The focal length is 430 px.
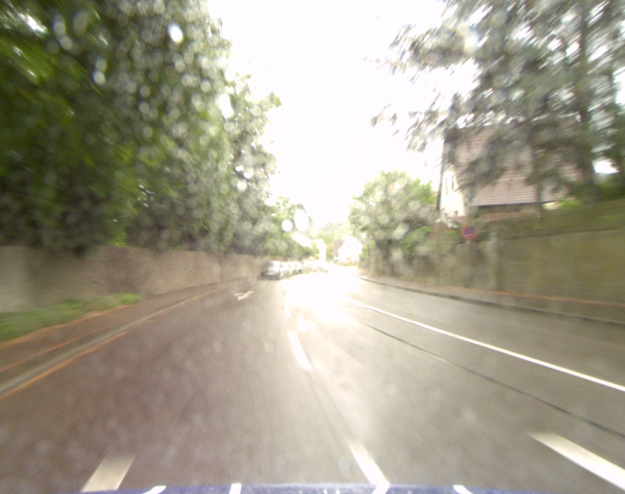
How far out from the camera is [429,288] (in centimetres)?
2131

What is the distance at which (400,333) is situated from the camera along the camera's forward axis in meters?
10.1

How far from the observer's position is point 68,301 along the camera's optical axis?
1300cm

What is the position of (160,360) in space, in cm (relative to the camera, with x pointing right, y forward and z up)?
(-269, 717, -198)

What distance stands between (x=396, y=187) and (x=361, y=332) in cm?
2815

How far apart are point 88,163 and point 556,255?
1494 cm

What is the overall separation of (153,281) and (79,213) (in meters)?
7.52

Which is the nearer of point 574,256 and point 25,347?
point 25,347

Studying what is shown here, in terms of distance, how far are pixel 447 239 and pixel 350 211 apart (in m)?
20.0

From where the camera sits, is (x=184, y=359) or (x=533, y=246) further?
(x=533, y=246)

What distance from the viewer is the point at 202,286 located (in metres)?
25.8

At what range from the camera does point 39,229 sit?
38.3ft

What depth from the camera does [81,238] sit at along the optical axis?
11982 millimetres

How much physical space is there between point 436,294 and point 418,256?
838 cm

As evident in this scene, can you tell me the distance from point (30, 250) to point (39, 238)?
2.29 ft

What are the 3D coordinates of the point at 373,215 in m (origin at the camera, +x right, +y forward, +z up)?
(4.65, 38.08, 2.58)

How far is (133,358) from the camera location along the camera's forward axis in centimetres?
728

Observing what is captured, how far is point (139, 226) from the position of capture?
19.6 metres

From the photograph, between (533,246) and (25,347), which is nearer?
(25,347)

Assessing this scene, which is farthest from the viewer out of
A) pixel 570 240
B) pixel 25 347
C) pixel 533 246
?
pixel 533 246

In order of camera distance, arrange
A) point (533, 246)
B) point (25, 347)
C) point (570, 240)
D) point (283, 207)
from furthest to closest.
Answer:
point (283, 207) > point (533, 246) > point (570, 240) > point (25, 347)

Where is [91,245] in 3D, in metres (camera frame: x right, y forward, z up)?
(-7.11, 12.89, 0.07)

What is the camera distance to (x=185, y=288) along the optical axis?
960 inches
